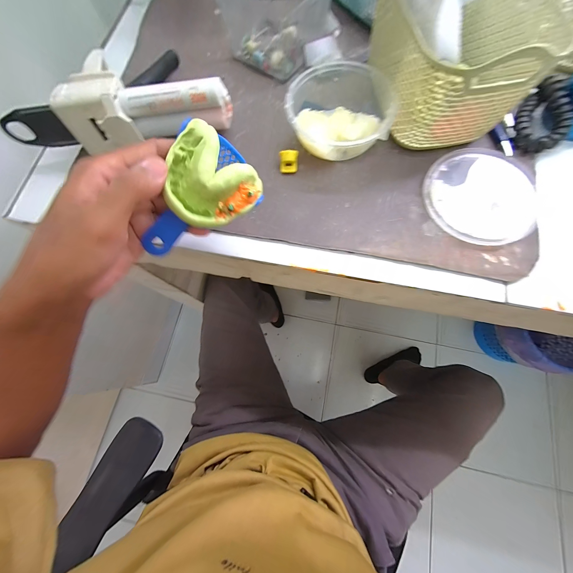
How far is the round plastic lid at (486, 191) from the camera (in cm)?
23.6
